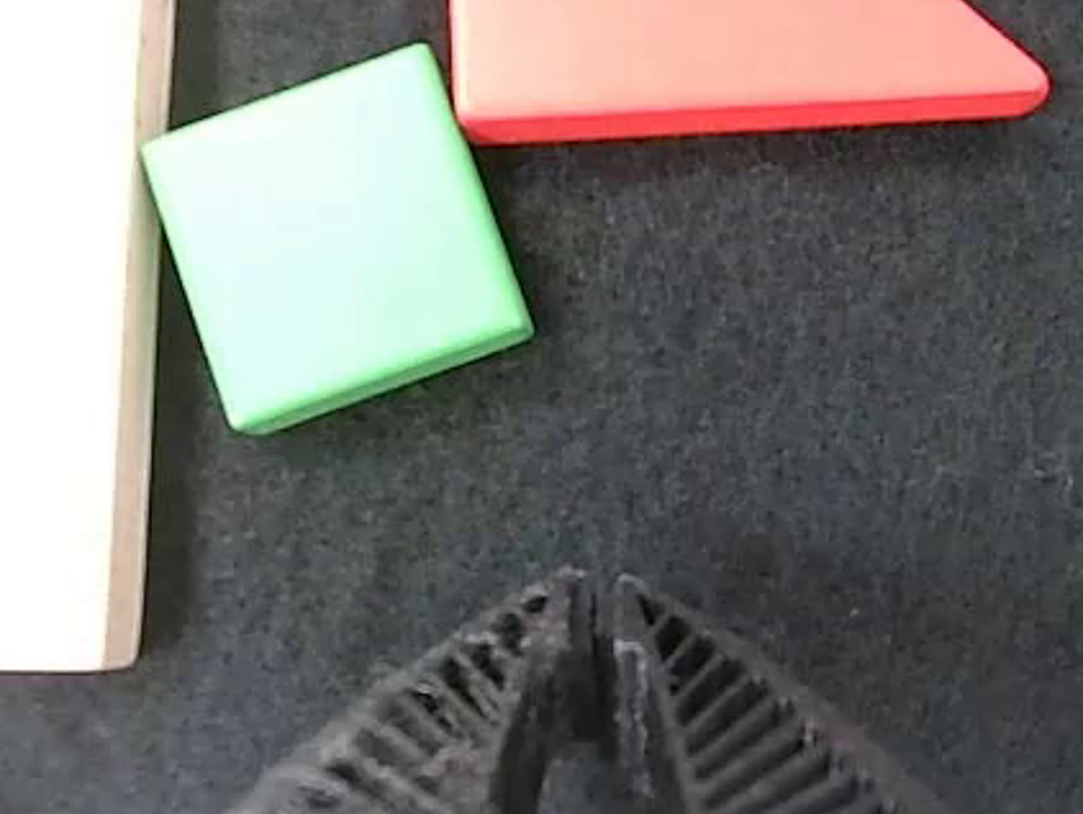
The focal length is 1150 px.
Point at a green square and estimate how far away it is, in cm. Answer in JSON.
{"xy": [332, 232], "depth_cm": 14.3}
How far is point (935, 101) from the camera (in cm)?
14.9
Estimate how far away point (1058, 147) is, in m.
0.15
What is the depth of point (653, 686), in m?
0.11
